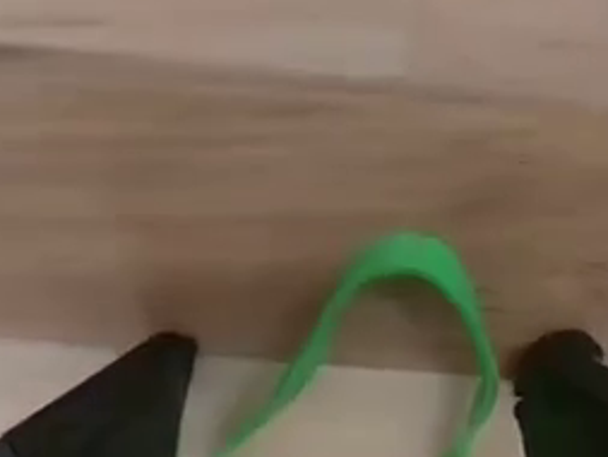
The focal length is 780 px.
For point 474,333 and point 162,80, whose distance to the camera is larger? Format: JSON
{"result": "point 474,333"}

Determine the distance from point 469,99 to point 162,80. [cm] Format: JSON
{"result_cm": 2.9}

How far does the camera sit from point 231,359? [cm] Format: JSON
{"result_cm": 9.8}

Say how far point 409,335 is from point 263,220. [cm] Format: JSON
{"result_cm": 2.6}

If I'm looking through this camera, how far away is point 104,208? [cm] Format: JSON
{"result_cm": 8.2}

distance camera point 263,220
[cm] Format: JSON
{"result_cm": 8.4}

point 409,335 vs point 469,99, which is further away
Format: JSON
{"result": "point 409,335"}

